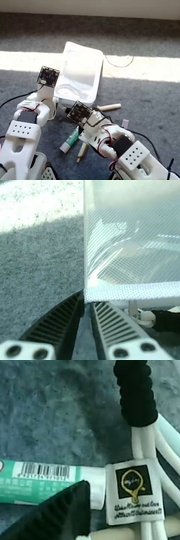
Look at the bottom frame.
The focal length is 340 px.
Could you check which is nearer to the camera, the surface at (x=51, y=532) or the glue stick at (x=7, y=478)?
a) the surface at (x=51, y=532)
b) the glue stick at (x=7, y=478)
a
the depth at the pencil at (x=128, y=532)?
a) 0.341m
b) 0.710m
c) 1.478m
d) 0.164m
d
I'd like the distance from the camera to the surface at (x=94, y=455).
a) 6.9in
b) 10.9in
a
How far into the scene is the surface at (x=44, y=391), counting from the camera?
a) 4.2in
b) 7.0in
b
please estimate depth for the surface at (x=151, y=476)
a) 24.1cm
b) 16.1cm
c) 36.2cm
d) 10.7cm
b
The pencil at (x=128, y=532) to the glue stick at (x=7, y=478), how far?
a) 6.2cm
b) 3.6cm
a
